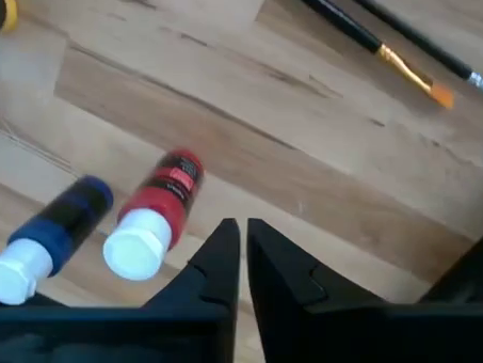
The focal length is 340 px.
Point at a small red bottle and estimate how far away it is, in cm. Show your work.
Pixel: (154, 214)
Opposite edges: (128, 200), (183, 228)
Size in pixels = sqrt((183 - 128)**2 + (228 - 200)**2) = 62 px
True size ~ 3.1 cm
Depth = focal length * true size / size in pixels = 340 * 3.1 / 62 = 17.0 cm
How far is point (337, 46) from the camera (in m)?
0.198
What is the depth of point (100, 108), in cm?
23.3
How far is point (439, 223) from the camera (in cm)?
23.1
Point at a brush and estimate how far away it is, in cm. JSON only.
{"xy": [359, 35], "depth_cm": 19.0}
